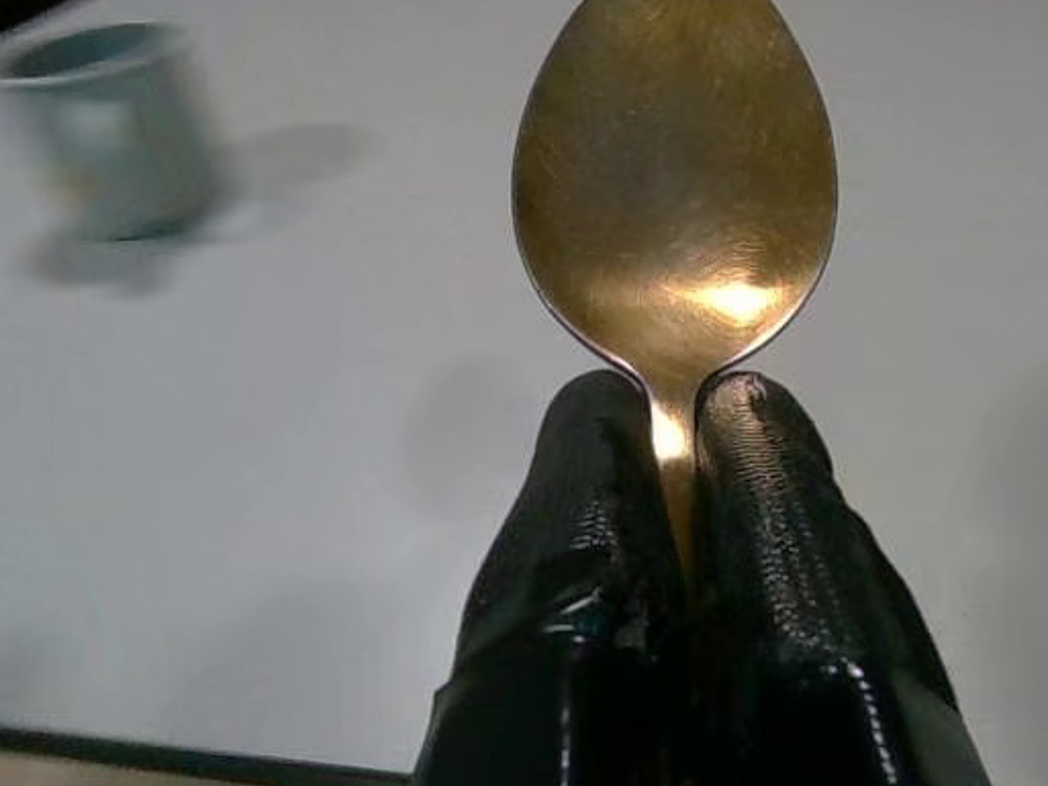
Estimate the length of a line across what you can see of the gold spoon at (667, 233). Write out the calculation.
Real span ≈ 4.6 cm
Edges: (547, 304), (833, 137)
Apparent span = √((833 - 547)² + (304 - 137)²) = 331 px
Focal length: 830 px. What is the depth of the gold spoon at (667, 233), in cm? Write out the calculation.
Distance = focal length × real span / apparent span = 830 × 4.6 / 331 = 11.5 cm
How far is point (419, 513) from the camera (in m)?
0.238
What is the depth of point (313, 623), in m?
0.213
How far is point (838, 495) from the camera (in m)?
0.077
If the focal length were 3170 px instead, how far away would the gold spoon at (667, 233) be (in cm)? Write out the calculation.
Distance = focal length × real span / apparent span = 3170 × 4.6 / 331 = 44.1 cm
